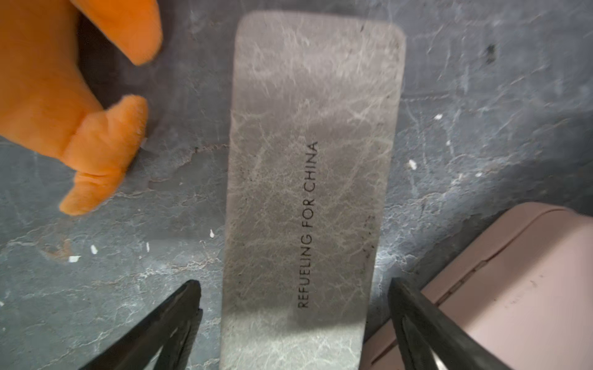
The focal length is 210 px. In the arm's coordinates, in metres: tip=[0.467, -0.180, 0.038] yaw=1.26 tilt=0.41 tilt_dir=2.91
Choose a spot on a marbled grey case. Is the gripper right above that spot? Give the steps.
Marbled grey case: at (308, 128)
Going straight down, the gripper lands at: (295, 293)
Offset right in the image: about 0.005 m
Offset up in the image: about 0.069 m
Image right, in the arm's axes = (cos(yaw), sin(yaw)) = (cos(1.26), sin(1.26)) = (0.306, 0.952)
Image up, in the arm's axes = (-sin(yaw), cos(yaw)) = (-0.952, 0.306)
Move = offset right * image right + offset up * image up = 0.005 * (0.306, 0.952) + 0.069 * (-0.952, 0.306) = (-0.064, 0.026) m
Target = tip + move = (0.467, -0.180) + (-0.064, 0.026) = (0.403, -0.154) m
Length of the move = sqrt((-0.064)^2 + 0.026^2) = 0.069 m
Lined up (within 0.02 m)? 0.069 >= 0.02, so no
